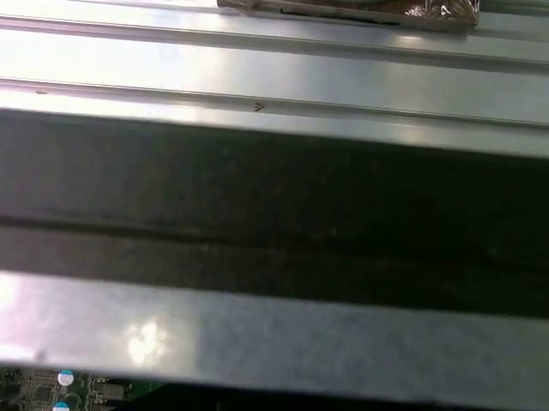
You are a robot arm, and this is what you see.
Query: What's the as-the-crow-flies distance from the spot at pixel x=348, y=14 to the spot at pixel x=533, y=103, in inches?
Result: around 5.0 inches
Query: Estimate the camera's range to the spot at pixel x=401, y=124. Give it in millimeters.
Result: around 208 millimeters
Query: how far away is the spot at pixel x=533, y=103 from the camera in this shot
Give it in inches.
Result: around 8.1 inches
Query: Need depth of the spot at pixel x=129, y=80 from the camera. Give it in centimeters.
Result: around 20.6 centimeters
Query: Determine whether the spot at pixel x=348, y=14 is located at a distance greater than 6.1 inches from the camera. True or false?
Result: true
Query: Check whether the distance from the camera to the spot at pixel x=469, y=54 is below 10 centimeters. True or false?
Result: false
